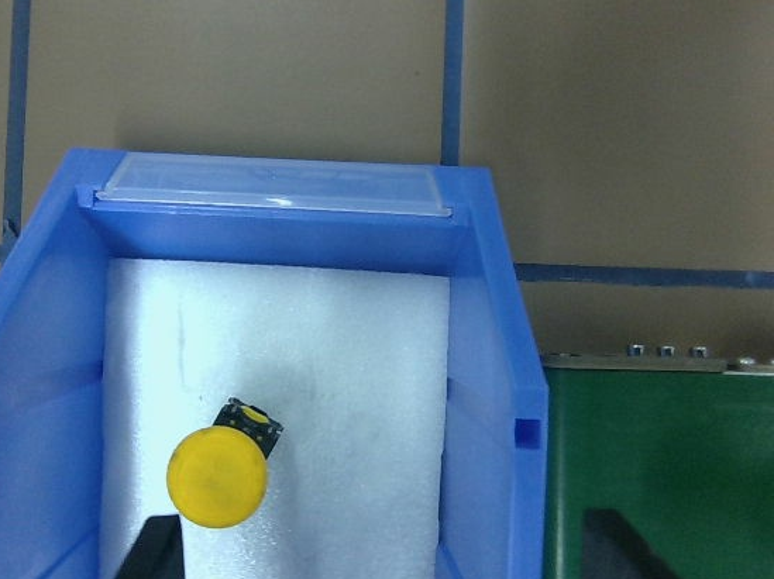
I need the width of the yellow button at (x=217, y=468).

roughly 0.038 m

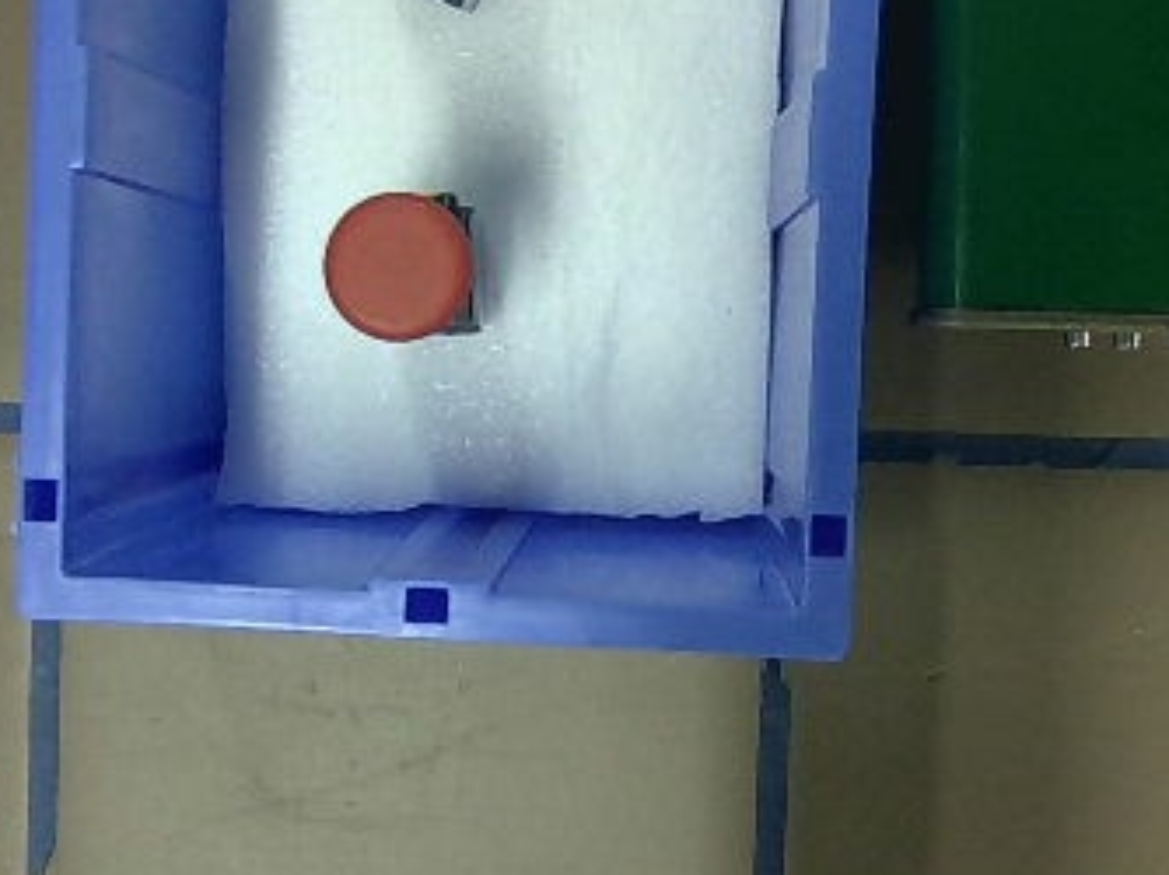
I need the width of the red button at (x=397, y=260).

roughly 0.037 m

